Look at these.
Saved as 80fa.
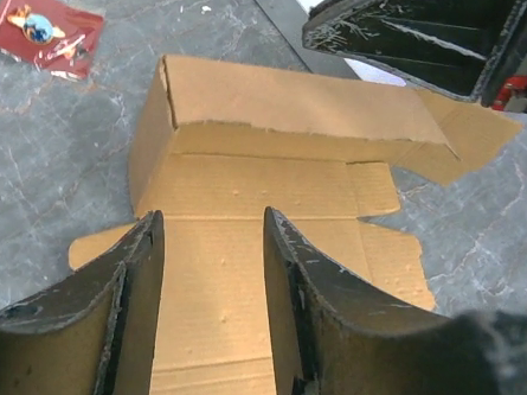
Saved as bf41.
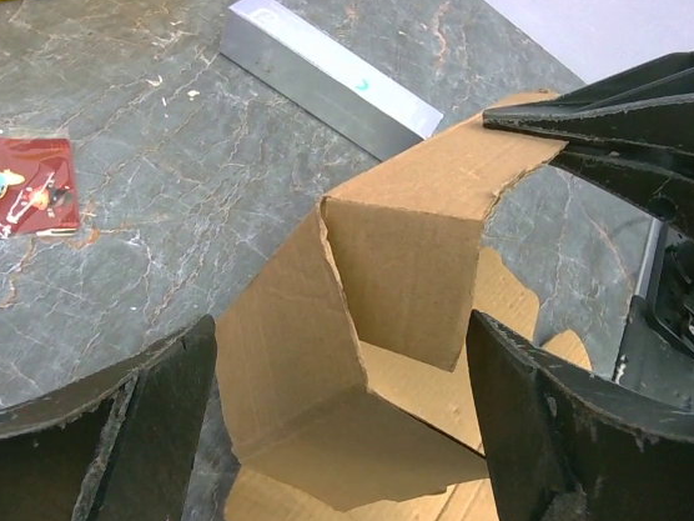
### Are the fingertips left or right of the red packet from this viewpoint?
right

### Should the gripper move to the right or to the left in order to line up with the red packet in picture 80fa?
left

